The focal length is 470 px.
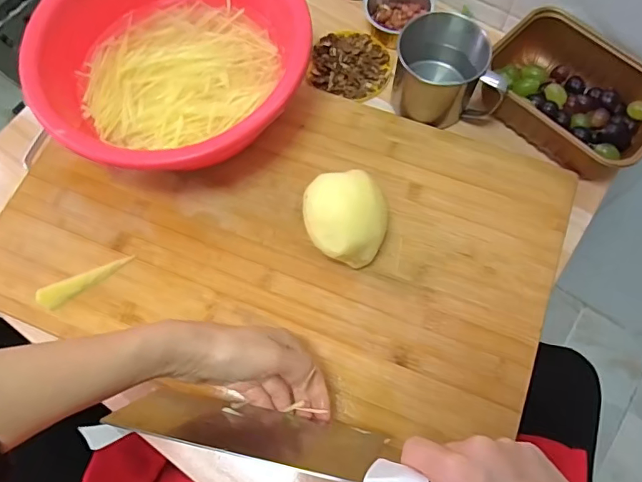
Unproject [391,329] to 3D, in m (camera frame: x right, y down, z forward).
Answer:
(0.065, 0.082, 0.436)

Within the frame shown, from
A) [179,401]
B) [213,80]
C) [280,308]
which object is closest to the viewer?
[179,401]

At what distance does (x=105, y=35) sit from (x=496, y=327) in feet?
1.667

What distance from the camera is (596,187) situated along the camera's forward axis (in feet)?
1.663

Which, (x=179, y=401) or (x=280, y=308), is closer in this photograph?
(x=179, y=401)

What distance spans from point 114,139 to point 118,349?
0.265 metres

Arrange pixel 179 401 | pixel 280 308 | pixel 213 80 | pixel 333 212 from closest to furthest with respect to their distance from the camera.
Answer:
pixel 179 401 < pixel 333 212 < pixel 280 308 < pixel 213 80

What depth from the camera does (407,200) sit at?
480 millimetres

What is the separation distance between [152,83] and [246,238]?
0.193 m

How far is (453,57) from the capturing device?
492 mm

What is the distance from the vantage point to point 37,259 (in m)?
0.458

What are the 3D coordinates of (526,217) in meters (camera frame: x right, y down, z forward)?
(0.206, -0.024, 0.475)

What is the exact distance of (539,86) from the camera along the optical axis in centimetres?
52.2

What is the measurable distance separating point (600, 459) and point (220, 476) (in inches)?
31.82

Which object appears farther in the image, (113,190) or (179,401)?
(113,190)

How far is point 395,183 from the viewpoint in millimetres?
487

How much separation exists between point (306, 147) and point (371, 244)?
0.143 m

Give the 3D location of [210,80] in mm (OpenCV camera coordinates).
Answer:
(-115, -167, 492)

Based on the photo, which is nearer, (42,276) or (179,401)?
(179,401)

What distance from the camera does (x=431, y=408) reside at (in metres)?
0.412

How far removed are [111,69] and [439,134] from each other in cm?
35.9

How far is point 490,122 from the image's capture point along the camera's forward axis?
532 mm

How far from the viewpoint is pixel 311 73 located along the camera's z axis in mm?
549
